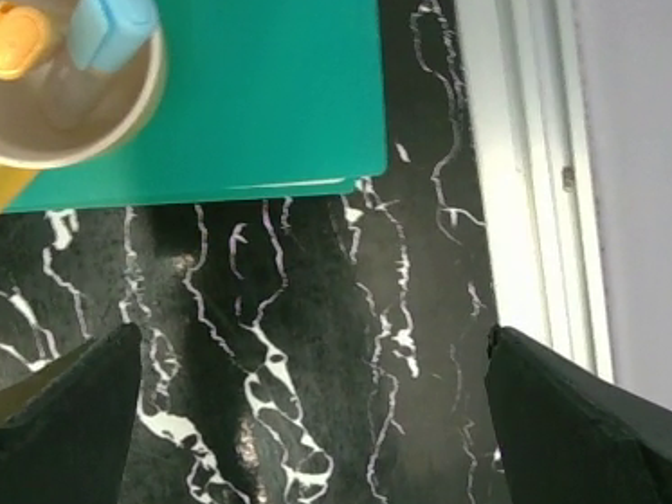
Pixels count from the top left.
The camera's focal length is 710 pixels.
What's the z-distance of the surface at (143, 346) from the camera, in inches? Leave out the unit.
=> 13.7
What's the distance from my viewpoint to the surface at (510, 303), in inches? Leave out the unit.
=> 14.8
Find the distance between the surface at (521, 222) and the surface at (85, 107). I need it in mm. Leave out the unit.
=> 226
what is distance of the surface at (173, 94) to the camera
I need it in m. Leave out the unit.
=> 0.328
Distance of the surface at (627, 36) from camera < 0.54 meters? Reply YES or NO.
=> YES
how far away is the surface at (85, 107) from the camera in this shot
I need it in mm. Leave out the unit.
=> 253
